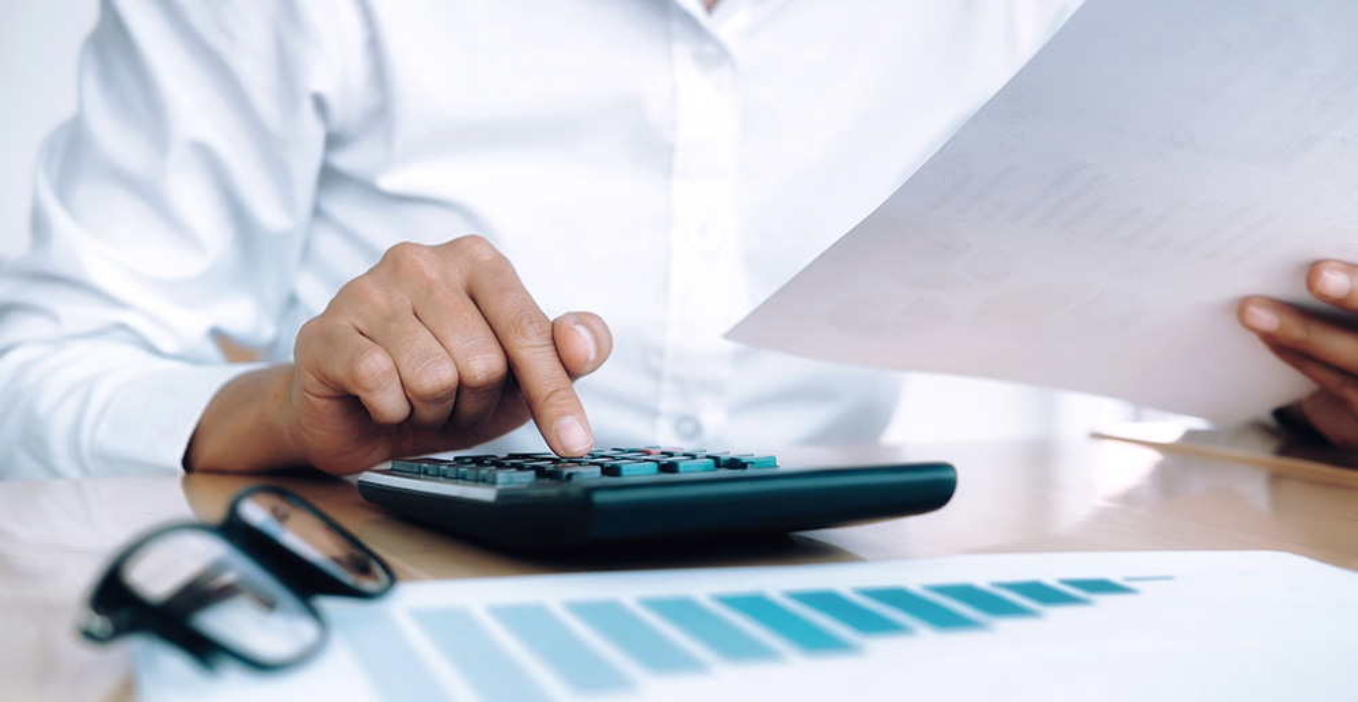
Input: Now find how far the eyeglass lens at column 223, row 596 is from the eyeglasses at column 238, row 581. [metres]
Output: approximately 0.005 m
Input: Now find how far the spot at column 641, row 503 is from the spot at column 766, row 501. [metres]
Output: approximately 0.050 m
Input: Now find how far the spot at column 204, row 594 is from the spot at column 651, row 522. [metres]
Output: approximately 0.148 m
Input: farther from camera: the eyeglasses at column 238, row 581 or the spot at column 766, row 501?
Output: the spot at column 766, row 501
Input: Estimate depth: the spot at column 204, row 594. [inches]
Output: approximately 10.5 in
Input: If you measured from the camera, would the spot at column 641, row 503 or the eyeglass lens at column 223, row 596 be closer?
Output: the eyeglass lens at column 223, row 596
